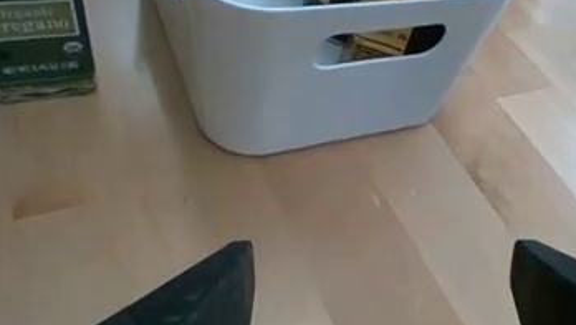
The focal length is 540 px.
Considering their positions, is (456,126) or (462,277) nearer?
(462,277)

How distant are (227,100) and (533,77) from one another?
0.637 ft

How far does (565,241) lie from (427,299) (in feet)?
0.249

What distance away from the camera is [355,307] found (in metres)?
0.198

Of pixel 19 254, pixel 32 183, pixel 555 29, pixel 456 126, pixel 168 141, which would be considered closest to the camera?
pixel 19 254

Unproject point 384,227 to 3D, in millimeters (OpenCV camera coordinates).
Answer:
(41, 27, 223)

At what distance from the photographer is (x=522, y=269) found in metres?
0.102

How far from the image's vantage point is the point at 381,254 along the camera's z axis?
8.44 inches

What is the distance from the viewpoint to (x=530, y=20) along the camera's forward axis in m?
0.345

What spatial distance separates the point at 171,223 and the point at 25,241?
5.1 centimetres

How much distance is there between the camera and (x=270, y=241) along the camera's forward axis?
0.214 metres

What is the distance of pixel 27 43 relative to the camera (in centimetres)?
22.1

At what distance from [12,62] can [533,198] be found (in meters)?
0.232

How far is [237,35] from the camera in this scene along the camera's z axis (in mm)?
181

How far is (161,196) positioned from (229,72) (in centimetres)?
6.0

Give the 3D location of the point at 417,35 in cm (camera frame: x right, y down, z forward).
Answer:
(5.4, -5.3, 22.1)

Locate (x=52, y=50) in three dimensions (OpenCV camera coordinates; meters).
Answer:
(-0.094, -0.045, 0.227)

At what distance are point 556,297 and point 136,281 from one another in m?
0.150

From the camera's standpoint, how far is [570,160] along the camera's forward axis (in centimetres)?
26.3

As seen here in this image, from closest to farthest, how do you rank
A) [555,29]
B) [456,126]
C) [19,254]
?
[19,254]
[456,126]
[555,29]

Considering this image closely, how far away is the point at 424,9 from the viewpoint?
0.189 meters

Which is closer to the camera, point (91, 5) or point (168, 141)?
point (168, 141)

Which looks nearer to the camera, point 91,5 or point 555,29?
point 91,5
